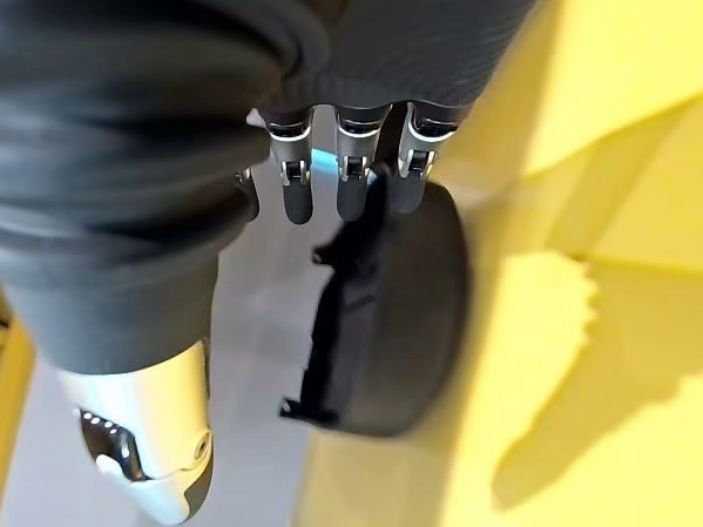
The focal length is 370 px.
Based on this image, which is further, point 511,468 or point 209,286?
point 511,468

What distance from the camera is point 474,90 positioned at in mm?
89

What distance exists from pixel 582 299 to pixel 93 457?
162 mm

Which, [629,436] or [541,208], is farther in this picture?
[541,208]

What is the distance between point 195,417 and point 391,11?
0.088m

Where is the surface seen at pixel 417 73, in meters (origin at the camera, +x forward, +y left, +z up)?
(0.080, -0.014, 0.040)

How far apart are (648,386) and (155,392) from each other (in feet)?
0.449

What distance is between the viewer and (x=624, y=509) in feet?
0.359

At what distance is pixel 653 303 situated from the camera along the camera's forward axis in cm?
12.1

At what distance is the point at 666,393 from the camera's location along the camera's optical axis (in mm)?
110

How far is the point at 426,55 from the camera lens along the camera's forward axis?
0.076 meters

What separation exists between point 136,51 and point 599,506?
16.3 cm

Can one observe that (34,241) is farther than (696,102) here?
No

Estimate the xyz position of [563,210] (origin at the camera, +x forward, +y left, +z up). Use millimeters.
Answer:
(167, -93, 23)

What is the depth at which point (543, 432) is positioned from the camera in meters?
0.146

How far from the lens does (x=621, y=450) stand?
11.7 centimetres

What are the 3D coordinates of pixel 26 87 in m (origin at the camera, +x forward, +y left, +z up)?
(0.039, 0.035, 0.019)

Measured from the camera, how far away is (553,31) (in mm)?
204

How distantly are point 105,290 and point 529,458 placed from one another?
16.2 centimetres

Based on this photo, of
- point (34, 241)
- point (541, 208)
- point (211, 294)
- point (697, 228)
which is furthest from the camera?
point (541, 208)

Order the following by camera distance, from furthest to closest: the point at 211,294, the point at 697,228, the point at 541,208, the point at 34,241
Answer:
the point at 541,208 → the point at 697,228 → the point at 211,294 → the point at 34,241

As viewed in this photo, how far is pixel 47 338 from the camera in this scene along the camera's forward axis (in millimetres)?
58

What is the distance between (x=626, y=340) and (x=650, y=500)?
47 millimetres
